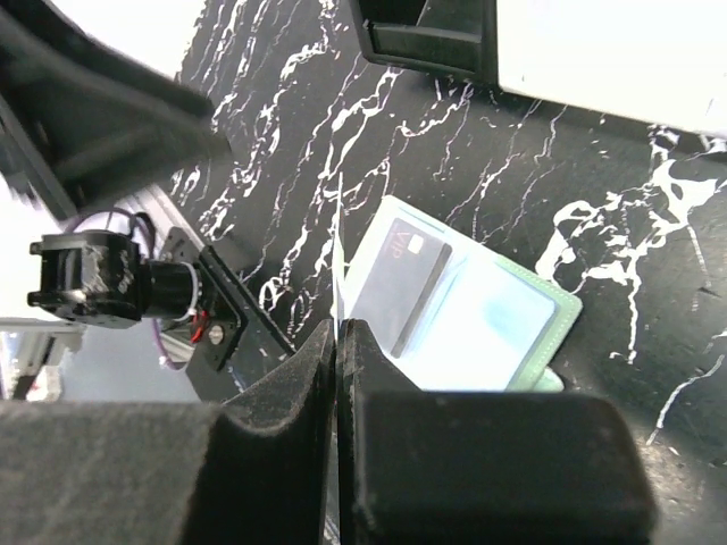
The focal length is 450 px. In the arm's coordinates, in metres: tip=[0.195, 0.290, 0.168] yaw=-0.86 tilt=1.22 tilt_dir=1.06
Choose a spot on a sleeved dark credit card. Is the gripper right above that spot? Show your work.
Sleeved dark credit card: pixel (412, 258)
Where the gripper would land: (514, 343)
Gap right in the image ≈ -0.065 m
Gap up in the image ≈ 0.060 m
Image right, in the arm's axes = (cos(yaw), sin(yaw)) = (cos(-0.86), sin(-0.86)) = (0.652, -0.758)
Image up, in the arm's axes = (-sin(yaw), cos(yaw)) = (0.758, 0.652)
Move = gap right × image right + gap up × image up = -0.065 × (0.652, -0.758) + 0.060 × (0.758, 0.652) = (0.003, 0.088) m
New position = tip + move = (0.195, 0.290) + (0.003, 0.088) = (0.198, 0.378) m
Distance to move = √(0.003² + 0.088²) = 0.088 m
Lined up (within 0.02 m)? 0.088 ≥ 0.02, so no
